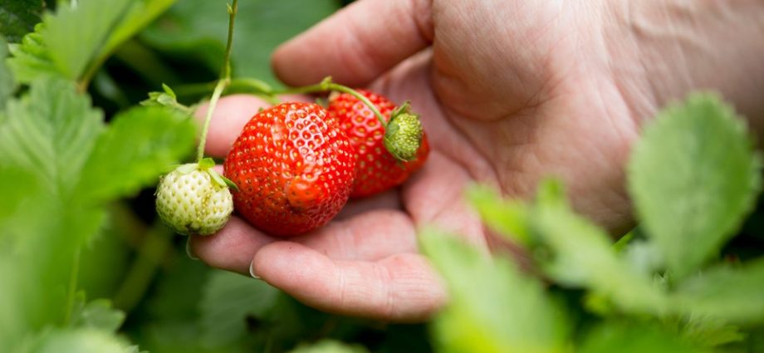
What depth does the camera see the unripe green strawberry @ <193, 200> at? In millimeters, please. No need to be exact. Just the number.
288
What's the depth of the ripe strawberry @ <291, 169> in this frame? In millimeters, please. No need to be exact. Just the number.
300
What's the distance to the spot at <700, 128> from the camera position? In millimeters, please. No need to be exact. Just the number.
188
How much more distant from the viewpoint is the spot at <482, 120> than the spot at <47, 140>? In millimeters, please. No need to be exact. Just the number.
144
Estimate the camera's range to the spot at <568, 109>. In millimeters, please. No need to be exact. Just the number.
316
